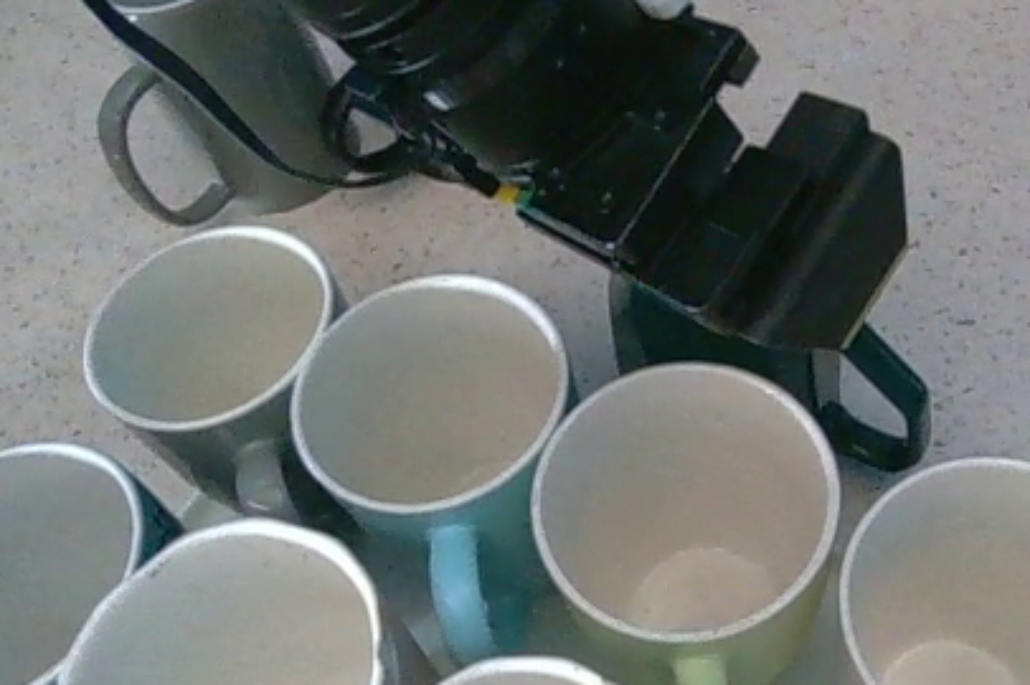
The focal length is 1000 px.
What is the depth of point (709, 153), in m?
0.237
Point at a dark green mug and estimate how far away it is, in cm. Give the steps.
Pixel: (653, 331)
Edges: (610, 297), (929, 419)
Size in the image = √((929 − 610)² + (419 − 297)²) = 342 px
Real size ≈ 11.6 cm
Distance from the camera = focal length × real size ÷ size in the image = 1000 × 11.6 ÷ 342 = 33.9 cm
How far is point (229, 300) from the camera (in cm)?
34.7
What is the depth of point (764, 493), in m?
0.313
